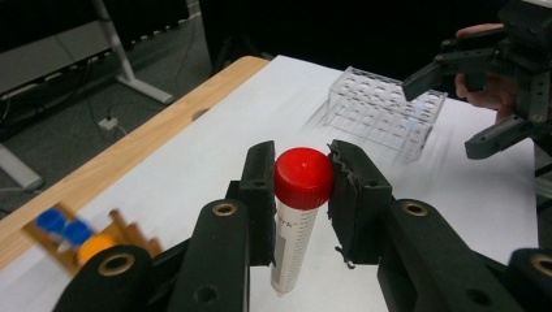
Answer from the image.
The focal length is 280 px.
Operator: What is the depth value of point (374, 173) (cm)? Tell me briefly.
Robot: Along the camera's viewing axis, point (374, 173) is 8.0 centimetres out.
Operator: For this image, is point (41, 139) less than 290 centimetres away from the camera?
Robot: Yes
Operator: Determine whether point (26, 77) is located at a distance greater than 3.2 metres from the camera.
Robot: No
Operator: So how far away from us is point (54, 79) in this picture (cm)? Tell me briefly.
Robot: In camera coordinates, point (54, 79) has a depth of 181.3 centimetres.
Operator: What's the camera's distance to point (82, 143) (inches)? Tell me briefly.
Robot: From where the picture was taken, point (82, 143) is about 54.9 inches away.
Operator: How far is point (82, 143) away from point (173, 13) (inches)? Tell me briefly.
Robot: The segment joining point (82, 143) and point (173, 13) has a length of 58.7 inches.
